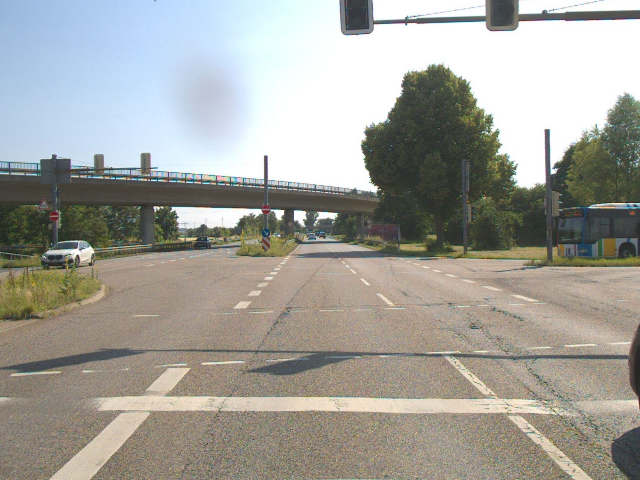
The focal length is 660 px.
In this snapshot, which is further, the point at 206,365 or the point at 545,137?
the point at 545,137

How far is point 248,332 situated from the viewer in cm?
1039

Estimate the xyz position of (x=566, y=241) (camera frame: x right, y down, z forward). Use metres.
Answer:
(13.51, 0.06, 36.14)

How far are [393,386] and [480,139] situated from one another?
48461 mm

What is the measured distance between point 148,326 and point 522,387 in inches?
257

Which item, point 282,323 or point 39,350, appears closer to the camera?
point 39,350

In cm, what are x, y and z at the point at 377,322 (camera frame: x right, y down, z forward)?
(103, 141, 1194)

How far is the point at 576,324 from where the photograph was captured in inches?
444

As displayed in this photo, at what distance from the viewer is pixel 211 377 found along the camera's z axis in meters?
7.10

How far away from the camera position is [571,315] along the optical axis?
41.0 feet

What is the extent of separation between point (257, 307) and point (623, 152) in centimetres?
4080

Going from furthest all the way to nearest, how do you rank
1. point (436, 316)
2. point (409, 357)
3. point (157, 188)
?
1. point (157, 188)
2. point (436, 316)
3. point (409, 357)

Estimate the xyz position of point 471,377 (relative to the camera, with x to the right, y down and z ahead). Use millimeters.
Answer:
(1636, 1414, 7136)

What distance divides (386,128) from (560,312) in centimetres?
4211

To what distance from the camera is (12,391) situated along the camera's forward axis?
660 centimetres

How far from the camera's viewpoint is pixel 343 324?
446 inches

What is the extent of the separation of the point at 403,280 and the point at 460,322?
10443 millimetres

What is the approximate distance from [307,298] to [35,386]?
9.41 m

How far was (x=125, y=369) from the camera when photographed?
7.60m

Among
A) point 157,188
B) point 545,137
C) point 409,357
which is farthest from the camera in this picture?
point 157,188

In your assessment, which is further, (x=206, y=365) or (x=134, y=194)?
(x=134, y=194)

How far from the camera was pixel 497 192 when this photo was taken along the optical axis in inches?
2101

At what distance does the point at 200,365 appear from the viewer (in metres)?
7.77
